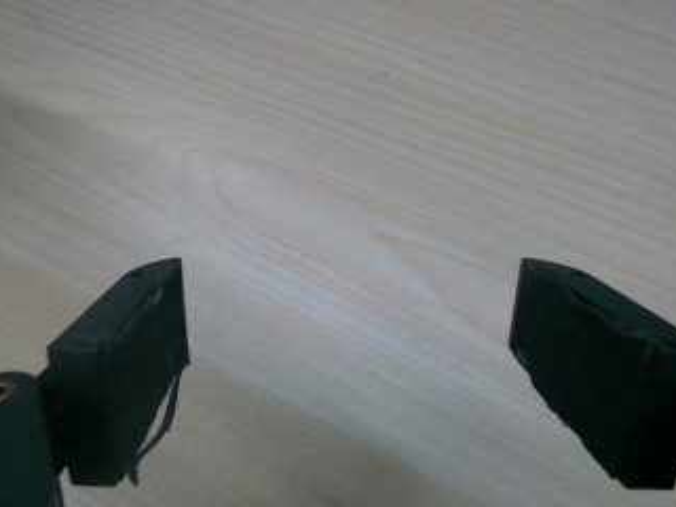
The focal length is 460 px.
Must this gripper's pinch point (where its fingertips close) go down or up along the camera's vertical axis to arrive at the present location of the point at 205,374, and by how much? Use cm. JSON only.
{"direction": "down", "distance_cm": 3.0}

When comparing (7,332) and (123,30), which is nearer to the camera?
(7,332)

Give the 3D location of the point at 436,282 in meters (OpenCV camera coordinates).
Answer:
(0.034, 0.010, 0.163)

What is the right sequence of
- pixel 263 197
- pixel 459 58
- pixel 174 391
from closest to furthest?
pixel 174 391 → pixel 263 197 → pixel 459 58

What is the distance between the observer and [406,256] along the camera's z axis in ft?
0.549

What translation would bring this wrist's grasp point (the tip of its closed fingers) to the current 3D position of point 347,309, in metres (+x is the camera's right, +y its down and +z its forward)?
(0.002, 0.012, 0.039)

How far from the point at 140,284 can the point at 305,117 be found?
138 millimetres

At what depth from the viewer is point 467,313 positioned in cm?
15.8

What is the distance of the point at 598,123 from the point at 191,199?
0.634 feet

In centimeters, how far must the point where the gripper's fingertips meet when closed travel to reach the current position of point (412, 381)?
4.9

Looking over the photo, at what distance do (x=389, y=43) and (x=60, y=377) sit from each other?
22.9 cm

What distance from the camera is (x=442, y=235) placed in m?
0.175

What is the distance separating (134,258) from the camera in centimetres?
15.1

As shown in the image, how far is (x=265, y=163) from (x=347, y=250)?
51mm

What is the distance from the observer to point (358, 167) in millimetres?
188

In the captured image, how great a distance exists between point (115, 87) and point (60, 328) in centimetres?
11.5

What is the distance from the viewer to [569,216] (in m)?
0.190

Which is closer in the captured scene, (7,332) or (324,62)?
(7,332)

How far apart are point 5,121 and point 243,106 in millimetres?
97

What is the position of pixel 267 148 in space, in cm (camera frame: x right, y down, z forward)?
(-2.9, -4.3, 18.7)

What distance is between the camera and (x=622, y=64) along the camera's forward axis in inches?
10.23

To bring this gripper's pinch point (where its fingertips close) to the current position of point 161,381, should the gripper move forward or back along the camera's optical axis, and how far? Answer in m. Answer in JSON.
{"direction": "back", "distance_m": 0.031}

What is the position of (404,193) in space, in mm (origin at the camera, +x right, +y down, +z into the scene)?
(26, -24, 184)

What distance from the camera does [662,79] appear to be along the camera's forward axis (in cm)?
25.7

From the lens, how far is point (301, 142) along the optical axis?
7.55 inches

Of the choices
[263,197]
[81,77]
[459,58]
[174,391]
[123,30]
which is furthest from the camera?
[459,58]
